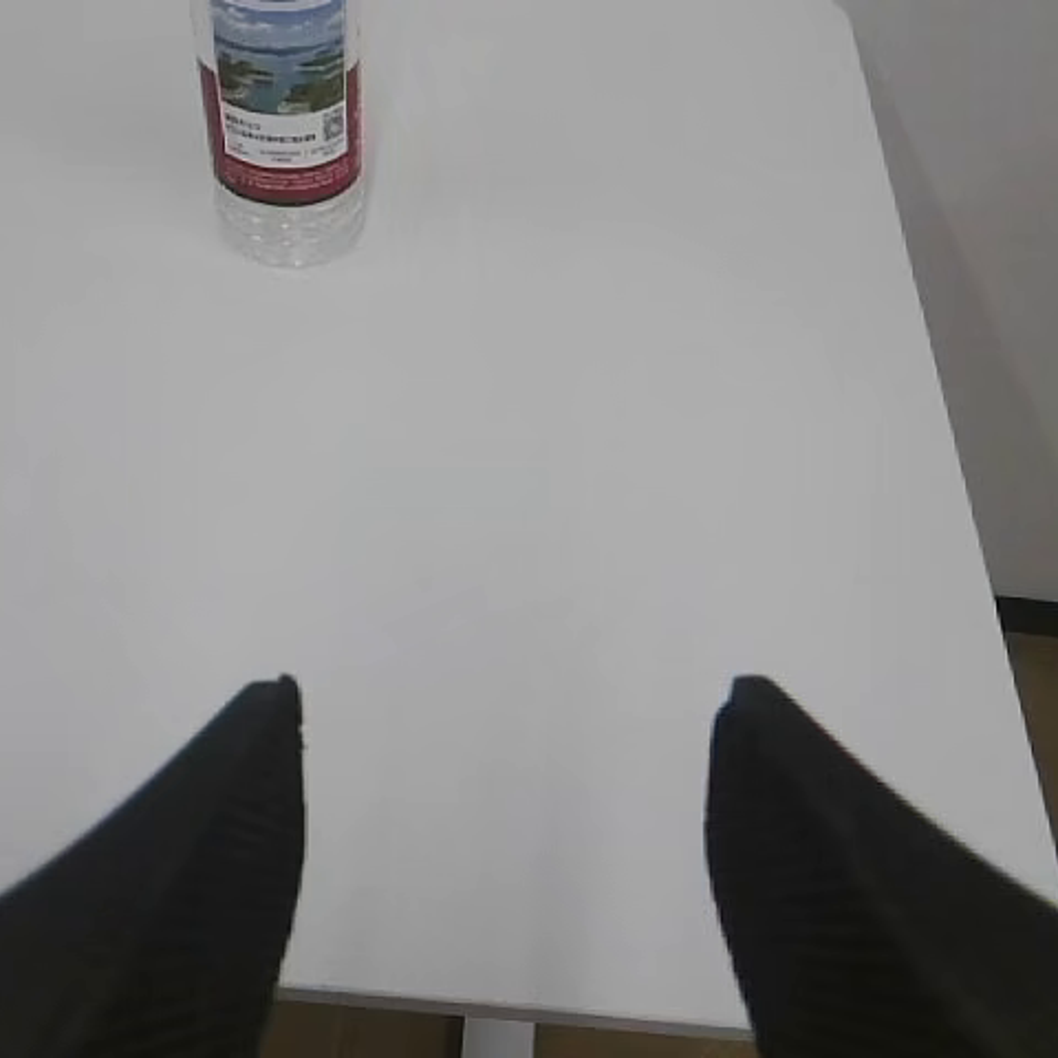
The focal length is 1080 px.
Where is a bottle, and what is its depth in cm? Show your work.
Position in the image: (278, 60)
Edge pixels: (209, 135), (361, 128)
Span in pixels = √((361 - 209)² + (135 - 128)²) = 152 px
True span ≈ 5.9 cm
Distance from the camera = focal length · true span / span in pixels = 1080 · 5.9 / 152 = 41.9 cm
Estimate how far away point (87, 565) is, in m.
0.378
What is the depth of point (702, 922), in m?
0.328
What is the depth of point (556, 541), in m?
0.405
